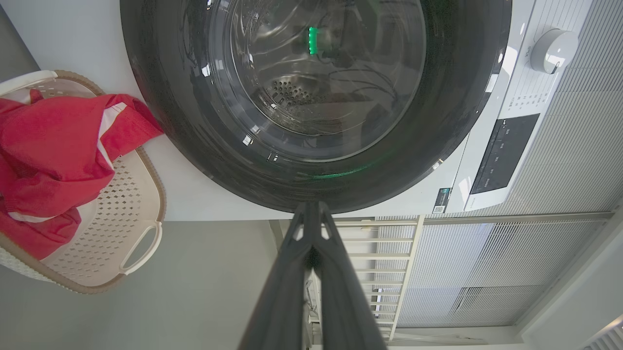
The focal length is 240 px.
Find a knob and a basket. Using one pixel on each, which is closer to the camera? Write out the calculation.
Knob: pixel (555, 49), depth ≈ 29.0 cm
Basket: pixel (85, 266), depth ≈ 35.5 cm
Compare the depths: 29.0 < 35.5
Closer to the camera: knob
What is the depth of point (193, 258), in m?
0.783
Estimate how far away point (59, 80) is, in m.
0.288
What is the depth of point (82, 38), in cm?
31.8
